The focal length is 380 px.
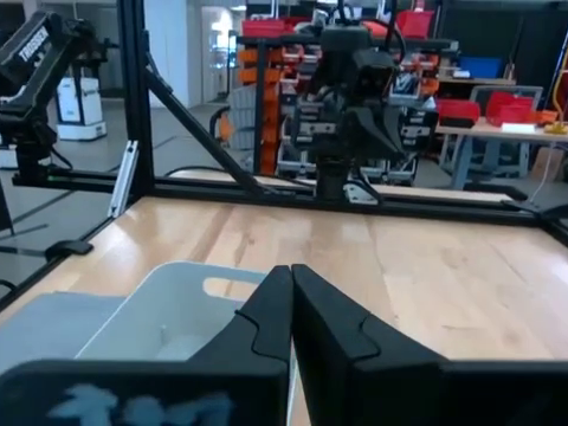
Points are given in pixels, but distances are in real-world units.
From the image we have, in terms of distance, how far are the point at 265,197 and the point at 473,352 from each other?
1.457 ft

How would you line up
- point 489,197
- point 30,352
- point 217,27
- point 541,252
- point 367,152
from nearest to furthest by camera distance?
point 30,352 → point 367,152 → point 541,252 → point 489,197 → point 217,27

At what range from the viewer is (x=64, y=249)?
51.2 centimetres

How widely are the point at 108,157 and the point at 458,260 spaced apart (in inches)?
129.44

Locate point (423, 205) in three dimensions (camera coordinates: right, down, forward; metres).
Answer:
(0.259, -0.014, 0.745)

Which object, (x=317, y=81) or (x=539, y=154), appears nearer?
(x=317, y=81)

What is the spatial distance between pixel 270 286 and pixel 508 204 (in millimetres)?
816

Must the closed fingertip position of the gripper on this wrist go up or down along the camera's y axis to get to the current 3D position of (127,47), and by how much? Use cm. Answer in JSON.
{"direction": "up", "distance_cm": 30.8}

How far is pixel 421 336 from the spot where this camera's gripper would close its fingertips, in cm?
34.6

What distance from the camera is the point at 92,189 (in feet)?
2.49

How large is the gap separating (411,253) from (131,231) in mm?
430

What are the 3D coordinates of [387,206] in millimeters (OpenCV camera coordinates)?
(189, -12, 726)

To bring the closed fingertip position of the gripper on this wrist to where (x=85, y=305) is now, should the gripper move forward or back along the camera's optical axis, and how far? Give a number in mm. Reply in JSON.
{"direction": "forward", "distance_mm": 280}

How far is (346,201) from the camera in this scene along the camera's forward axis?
72.6 cm

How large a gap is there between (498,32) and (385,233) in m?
4.52

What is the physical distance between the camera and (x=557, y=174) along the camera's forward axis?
11.779ft

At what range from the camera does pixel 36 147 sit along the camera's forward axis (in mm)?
712

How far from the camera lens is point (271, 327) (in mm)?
68

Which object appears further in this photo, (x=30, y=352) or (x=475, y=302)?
(x=475, y=302)

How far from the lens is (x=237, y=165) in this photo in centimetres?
72.3

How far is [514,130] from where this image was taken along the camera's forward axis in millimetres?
2413

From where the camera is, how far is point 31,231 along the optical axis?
98.31 inches

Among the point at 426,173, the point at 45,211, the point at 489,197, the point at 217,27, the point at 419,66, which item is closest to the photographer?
the point at 489,197

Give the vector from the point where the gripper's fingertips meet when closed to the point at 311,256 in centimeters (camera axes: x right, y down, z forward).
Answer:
(3.8, 4.3, 44.8)

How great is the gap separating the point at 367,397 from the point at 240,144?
2.92 m

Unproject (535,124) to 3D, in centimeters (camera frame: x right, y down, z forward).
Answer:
(161.4, -56.9, 260.6)

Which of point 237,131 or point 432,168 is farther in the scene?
point 432,168
